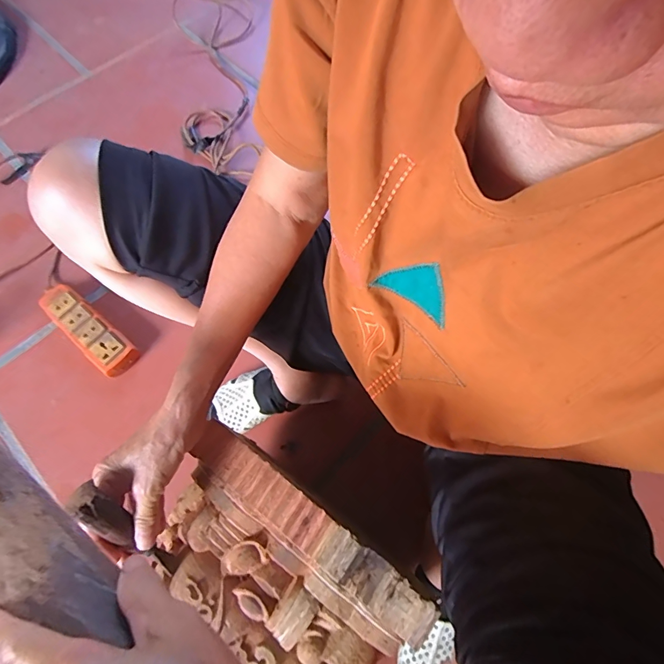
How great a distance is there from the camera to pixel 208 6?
1.032 meters

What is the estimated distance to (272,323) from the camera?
1.471 feet

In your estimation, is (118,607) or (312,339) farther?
(312,339)

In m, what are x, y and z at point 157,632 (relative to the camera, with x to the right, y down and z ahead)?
(-0.081, 0.139, 0.189)

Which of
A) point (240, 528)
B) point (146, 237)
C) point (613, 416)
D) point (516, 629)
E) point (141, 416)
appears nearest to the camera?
point (613, 416)

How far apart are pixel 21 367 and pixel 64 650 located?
667 millimetres

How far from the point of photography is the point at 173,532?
450 mm

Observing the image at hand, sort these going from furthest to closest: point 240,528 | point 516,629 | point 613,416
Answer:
1. point 240,528
2. point 516,629
3. point 613,416

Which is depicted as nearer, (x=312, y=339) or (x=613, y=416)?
(x=613, y=416)

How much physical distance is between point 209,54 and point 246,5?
202 millimetres

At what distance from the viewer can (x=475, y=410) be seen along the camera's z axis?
315 millimetres

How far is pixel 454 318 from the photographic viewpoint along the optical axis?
30.2 cm

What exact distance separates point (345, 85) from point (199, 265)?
0.224 meters

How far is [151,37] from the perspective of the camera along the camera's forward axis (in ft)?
3.331

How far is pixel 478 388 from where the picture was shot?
0.308 meters

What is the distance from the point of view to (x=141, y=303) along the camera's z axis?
423 millimetres

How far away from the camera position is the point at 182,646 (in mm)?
178

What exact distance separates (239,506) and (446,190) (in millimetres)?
351

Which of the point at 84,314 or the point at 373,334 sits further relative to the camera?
the point at 84,314

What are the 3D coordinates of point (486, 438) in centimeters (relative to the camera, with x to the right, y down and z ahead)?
(11.9, 8.1, 31.0)

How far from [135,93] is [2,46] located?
351mm

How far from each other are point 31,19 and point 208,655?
1.479 meters

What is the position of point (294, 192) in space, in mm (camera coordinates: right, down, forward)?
(-31, -118, 342)
